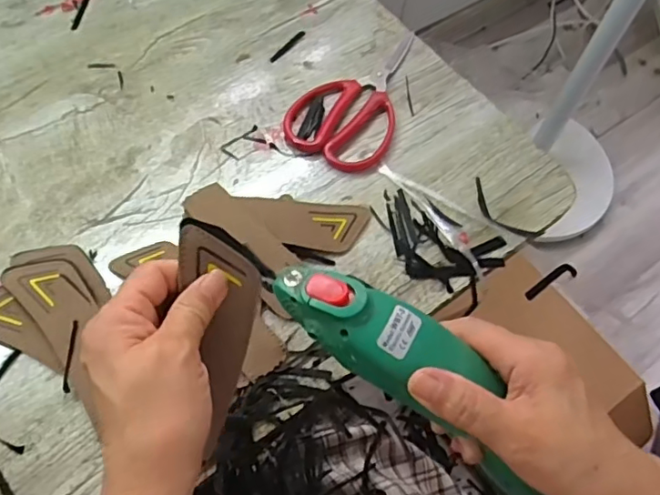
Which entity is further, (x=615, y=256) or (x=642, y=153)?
(x=642, y=153)

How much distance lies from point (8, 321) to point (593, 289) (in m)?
0.997

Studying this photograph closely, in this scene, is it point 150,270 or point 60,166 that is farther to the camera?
point 60,166

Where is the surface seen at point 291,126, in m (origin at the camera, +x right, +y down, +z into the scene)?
(-0.036, -0.113, 0.529)

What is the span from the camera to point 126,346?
0.825 feet

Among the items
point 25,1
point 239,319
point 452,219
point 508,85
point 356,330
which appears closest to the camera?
point 356,330

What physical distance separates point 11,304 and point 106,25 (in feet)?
1.056

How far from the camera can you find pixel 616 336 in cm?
106.1

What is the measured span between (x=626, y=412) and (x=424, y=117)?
68.3cm

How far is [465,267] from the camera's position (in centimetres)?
46.0

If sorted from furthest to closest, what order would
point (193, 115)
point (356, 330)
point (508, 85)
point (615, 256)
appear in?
point (508, 85), point (615, 256), point (193, 115), point (356, 330)

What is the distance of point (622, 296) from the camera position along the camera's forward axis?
1081 mm

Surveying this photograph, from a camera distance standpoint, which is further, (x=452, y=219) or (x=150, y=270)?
(x=452, y=219)

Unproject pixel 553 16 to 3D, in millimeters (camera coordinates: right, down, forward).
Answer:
(569, -586, 1428)

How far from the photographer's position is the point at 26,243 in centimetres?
45.8

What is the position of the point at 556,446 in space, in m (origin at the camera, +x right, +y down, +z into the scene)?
(0.103, 0.091, 0.256)

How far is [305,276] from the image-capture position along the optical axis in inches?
11.36

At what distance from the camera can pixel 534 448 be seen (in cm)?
25.7

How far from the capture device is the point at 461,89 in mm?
562

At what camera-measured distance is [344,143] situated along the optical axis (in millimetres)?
520

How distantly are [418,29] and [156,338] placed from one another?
3.964ft

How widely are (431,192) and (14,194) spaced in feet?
1.185

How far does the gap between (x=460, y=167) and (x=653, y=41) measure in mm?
1233
